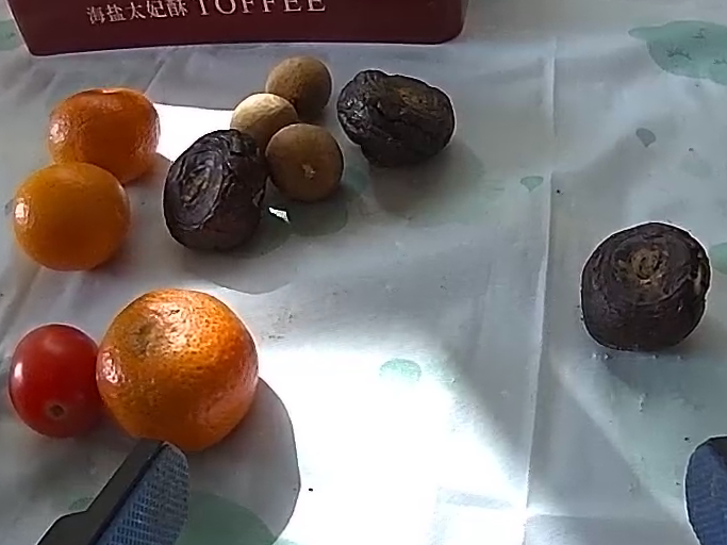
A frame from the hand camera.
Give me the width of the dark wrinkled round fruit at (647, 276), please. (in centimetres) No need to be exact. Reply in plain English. Width-wise, the dark wrinkled round fruit at (647, 276) comes in at 3 centimeters.
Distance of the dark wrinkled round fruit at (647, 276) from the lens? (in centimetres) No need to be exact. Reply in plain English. From the viewpoint of this photo, the dark wrinkled round fruit at (647, 276) is 17 centimeters away.
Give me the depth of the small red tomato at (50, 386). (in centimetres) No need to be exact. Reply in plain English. Relative to the camera, the small red tomato at (50, 386) sits at a depth of 14 centimeters.
